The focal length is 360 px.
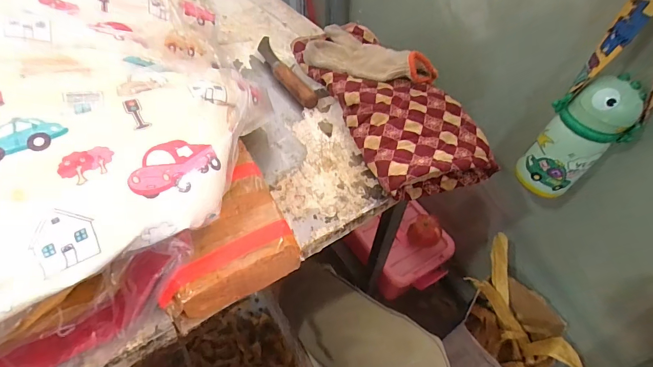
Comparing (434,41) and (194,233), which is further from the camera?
(434,41)

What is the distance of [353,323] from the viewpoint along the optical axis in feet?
1.36

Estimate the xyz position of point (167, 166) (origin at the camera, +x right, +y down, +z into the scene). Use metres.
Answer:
(-0.128, -0.013, 0.292)

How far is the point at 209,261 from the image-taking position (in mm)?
313

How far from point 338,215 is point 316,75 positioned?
0.762 feet

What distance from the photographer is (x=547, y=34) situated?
578mm

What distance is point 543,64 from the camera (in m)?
0.58

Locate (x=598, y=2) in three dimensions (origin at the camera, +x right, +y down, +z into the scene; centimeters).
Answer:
(37.1, -24.7, 49.5)

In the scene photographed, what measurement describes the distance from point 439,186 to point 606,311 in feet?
1.51

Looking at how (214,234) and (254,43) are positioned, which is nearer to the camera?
(214,234)

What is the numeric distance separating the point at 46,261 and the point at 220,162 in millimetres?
141

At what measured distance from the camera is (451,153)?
0.41 m

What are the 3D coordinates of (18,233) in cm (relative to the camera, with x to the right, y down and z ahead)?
(-21.2, 3.4, 25.0)

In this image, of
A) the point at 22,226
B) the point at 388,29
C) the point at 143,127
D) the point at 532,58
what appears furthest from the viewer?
the point at 388,29

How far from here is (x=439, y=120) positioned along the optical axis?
44.9 cm

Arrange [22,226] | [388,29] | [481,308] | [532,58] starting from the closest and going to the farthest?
[22,226] → [532,58] → [481,308] → [388,29]

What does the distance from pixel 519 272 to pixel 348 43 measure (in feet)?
1.95

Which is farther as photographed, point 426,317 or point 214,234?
point 426,317

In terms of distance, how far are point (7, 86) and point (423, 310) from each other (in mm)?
858

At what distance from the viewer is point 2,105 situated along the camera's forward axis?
0.31 metres

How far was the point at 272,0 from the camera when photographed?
0.74 m

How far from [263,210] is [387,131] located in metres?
0.18

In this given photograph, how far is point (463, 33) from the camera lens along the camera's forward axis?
72.3 centimetres
